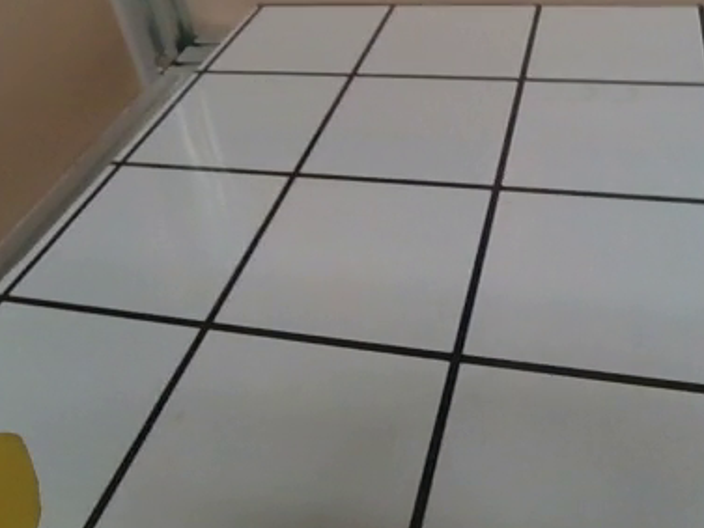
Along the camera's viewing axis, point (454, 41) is 446 mm out.
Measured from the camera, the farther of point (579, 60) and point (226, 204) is point (579, 60).
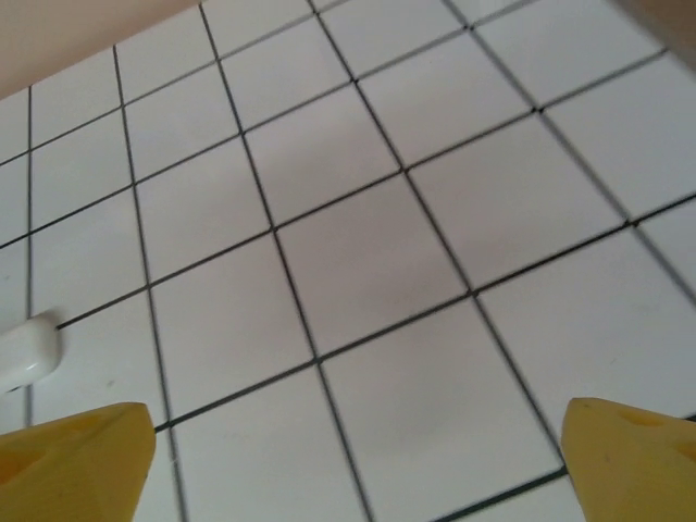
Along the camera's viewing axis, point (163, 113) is 381 mm out.
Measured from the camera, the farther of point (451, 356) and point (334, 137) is point (334, 137).
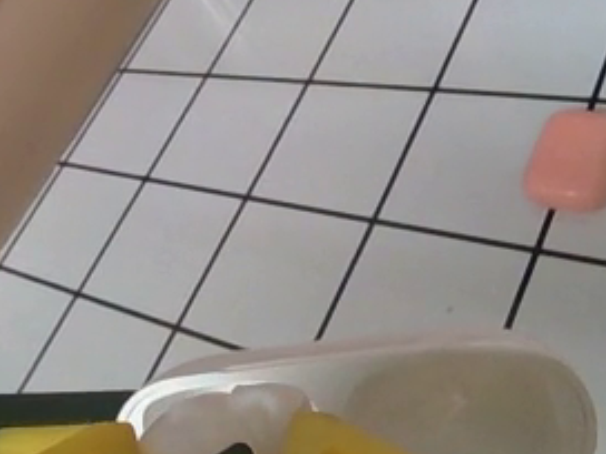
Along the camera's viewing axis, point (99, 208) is 660 mm out.
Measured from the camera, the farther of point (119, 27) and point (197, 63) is point (119, 27).
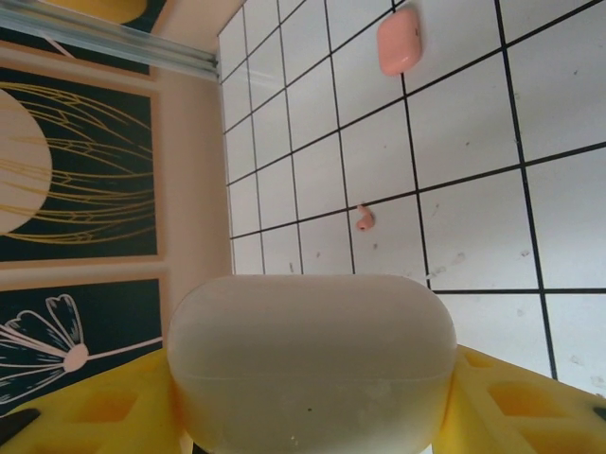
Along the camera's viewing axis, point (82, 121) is 644 mm out.
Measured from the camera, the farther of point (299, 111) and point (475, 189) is point (299, 111).
